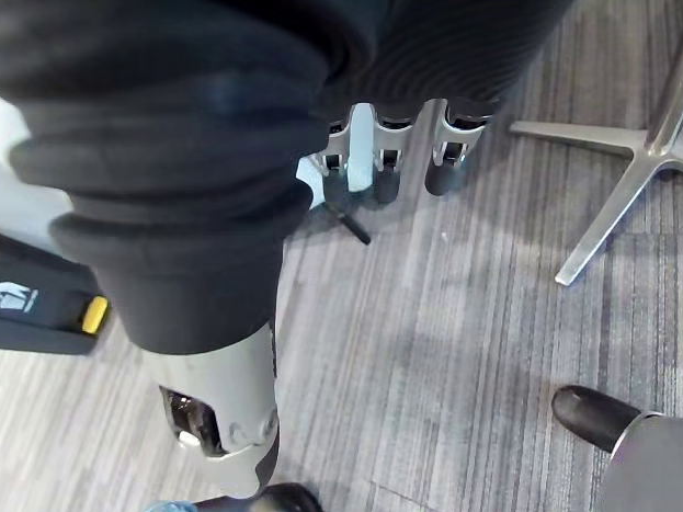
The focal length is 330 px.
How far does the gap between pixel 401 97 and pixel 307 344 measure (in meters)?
0.703

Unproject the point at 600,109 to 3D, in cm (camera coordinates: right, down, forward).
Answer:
(47.6, -27.0, 62.7)

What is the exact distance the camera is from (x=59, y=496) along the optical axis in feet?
3.069

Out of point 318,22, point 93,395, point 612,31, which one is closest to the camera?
point 318,22

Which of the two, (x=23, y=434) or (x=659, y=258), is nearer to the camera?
(x=659, y=258)

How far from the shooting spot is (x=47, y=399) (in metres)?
1.151

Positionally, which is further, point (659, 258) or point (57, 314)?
point (57, 314)

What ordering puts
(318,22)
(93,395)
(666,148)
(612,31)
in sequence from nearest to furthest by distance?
(318,22) < (666,148) < (612,31) < (93,395)

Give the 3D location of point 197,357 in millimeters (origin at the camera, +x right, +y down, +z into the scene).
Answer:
(-28, 20, 63)

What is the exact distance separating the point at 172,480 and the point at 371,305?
639mm

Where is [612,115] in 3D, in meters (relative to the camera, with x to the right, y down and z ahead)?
(0.486, -0.252, 0.611)

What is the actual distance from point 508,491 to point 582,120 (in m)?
0.655

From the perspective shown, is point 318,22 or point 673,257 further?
point 673,257

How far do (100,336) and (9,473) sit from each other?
0.604 meters

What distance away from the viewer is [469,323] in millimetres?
598

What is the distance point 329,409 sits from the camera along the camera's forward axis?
0.649m

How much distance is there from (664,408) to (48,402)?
167.8 cm

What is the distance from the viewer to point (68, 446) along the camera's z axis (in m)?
0.998

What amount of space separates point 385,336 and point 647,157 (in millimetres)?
505

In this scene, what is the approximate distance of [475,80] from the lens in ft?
0.216

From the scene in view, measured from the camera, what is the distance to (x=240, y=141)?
46mm

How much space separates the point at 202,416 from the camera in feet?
0.221

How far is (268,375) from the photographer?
0.243 ft
